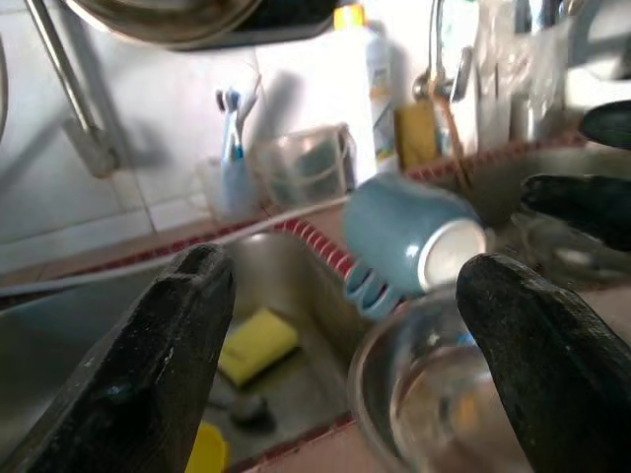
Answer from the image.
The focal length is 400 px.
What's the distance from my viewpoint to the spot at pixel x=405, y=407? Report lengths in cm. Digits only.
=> 21.5
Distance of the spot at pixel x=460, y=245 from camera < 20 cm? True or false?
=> false
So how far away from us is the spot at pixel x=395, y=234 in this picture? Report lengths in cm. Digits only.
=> 28.5
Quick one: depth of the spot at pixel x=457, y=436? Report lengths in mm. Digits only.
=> 194
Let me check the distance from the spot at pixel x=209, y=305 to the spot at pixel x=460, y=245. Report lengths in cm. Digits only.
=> 22.5
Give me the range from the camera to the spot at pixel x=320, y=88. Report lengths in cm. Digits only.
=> 56.5
